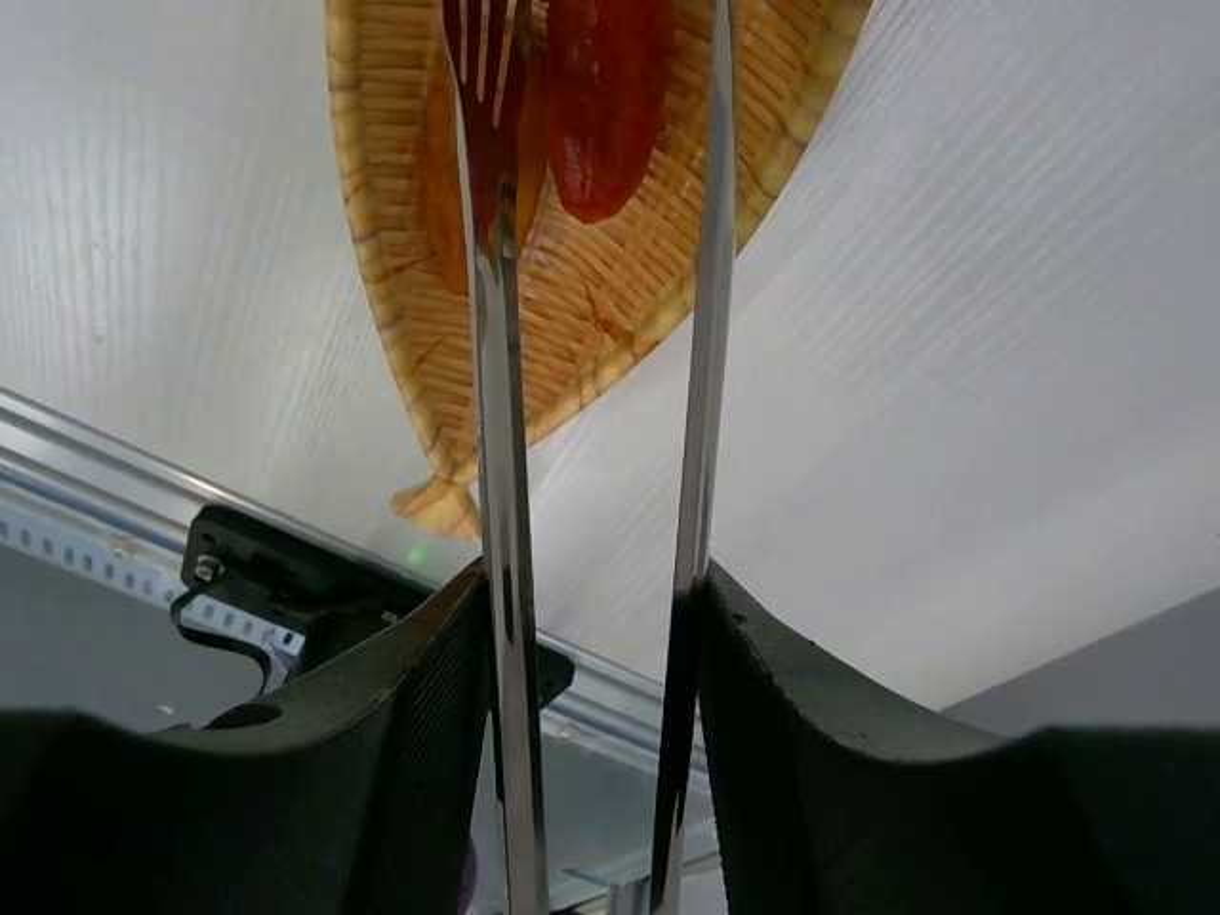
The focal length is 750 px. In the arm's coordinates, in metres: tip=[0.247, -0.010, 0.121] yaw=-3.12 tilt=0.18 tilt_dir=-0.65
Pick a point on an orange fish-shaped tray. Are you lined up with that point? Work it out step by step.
Orange fish-shaped tray: at (607, 286)
Spot straight below the gripper: (634, 339)
Error right in the image ≈ -0.009 m
Error up in the image ≈ 0.011 m
Image right, in the arm's axes = (cos(yaw), sin(yaw)) = (cos(-3.12), sin(-3.12)) = (-1.000, -0.022)
Image up, in the arm's axes = (-sin(yaw), cos(yaw)) = (0.022, -1.000)
Move = error right · image right + error up · image up = -0.009 · (-1.000, -0.022) + 0.011 · (0.022, -1.000) = (0.009, -0.011) m
Target = tip + move = (0.247, -0.010) + (0.009, -0.011) = (0.256, -0.021) m
Length of the move = √(0.009² + (-0.011)²) = 0.014 m
Lined up (within 0.02 m)? 0.014 < 0.02, so yes
